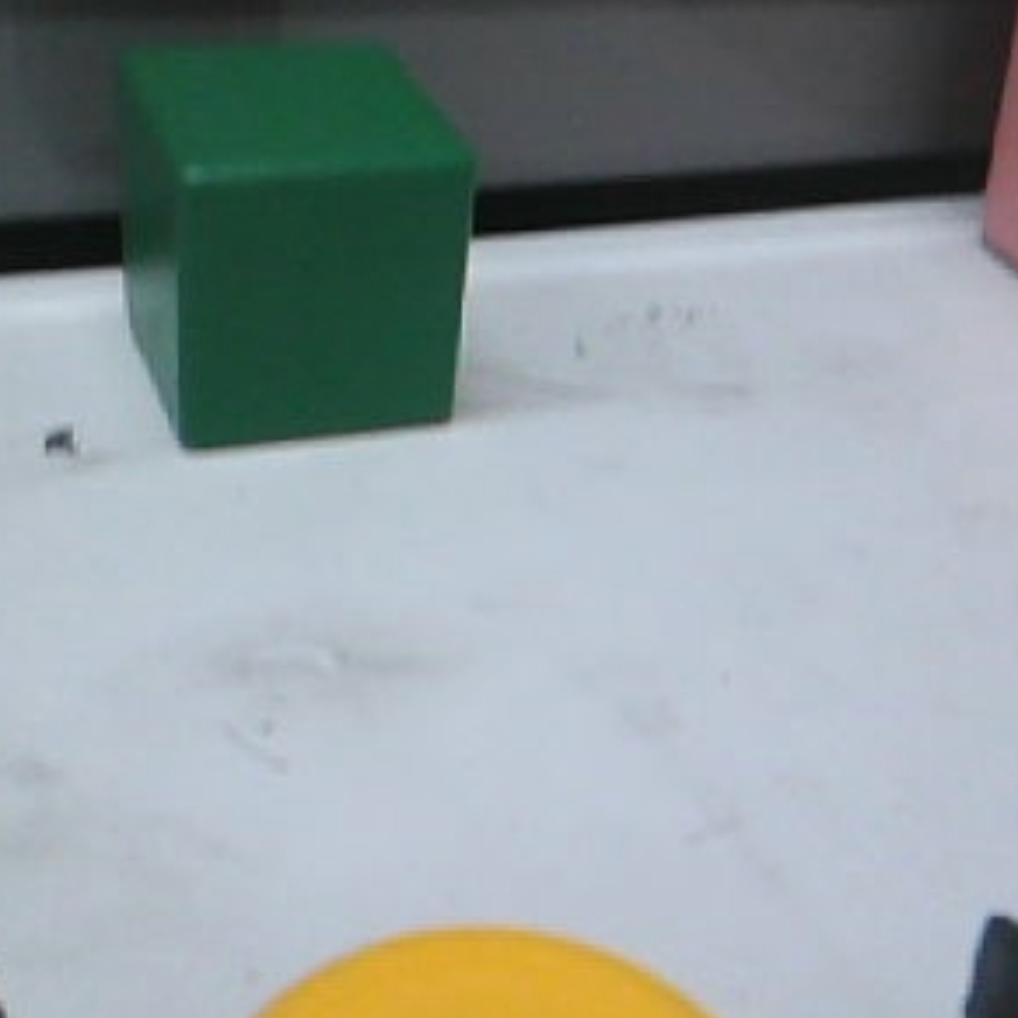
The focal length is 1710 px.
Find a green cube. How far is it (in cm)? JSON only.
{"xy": [295, 201], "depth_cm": 26.7}
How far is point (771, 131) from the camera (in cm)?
38.3
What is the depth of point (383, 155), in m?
0.271
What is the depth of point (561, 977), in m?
0.110
